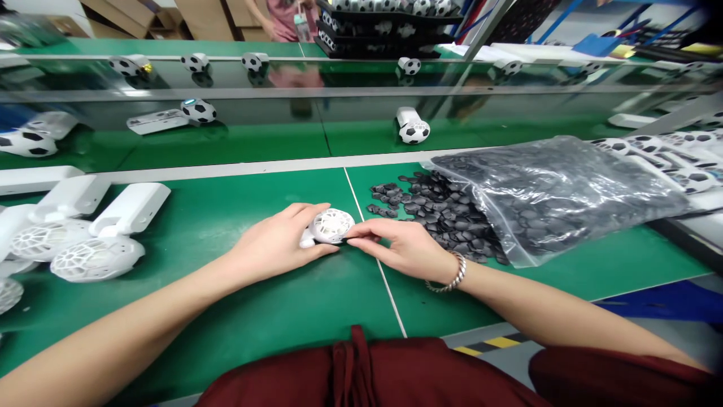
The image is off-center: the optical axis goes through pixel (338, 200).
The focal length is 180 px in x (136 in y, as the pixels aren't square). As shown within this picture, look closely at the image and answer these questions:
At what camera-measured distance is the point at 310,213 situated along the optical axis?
0.673 ft

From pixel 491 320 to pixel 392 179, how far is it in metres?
0.293

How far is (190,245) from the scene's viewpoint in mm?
251

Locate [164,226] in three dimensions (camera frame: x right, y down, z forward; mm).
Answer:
(-266, 52, 270)

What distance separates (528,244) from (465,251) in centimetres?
8.2

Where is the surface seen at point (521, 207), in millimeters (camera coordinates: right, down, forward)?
(274, 13, 262)

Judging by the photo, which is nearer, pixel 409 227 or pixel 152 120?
pixel 409 227

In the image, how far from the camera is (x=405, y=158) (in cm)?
35.9

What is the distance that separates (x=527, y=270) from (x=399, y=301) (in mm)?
192

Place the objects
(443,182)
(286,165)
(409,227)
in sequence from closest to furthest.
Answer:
(409,227) < (443,182) < (286,165)

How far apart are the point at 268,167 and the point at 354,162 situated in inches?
6.71

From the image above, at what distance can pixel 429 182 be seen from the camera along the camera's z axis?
0.338m

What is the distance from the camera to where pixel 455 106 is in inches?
76.50

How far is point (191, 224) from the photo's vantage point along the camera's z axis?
0.272 m

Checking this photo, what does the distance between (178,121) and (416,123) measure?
0.533 meters

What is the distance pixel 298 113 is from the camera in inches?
63.38

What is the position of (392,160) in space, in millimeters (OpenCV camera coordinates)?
(112, -109, 358)

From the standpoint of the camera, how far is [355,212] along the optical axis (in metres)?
0.295

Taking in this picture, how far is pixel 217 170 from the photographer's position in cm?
33.8

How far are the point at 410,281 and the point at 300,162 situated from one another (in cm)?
32.7

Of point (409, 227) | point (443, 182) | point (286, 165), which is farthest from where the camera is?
point (286, 165)

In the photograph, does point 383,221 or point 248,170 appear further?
point 248,170
